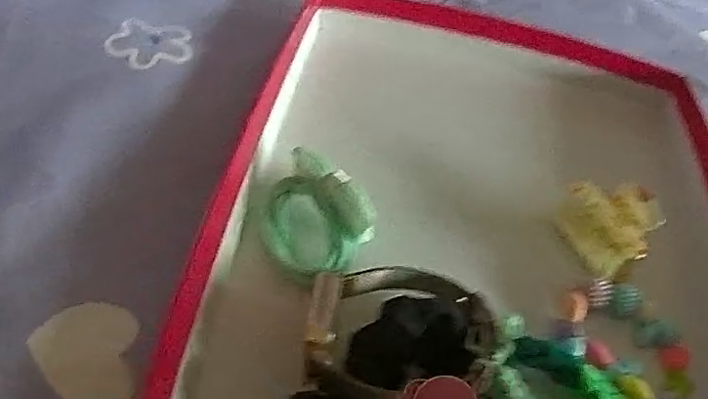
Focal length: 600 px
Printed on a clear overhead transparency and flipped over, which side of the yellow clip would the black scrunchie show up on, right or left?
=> right
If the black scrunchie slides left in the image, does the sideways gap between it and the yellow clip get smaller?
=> no
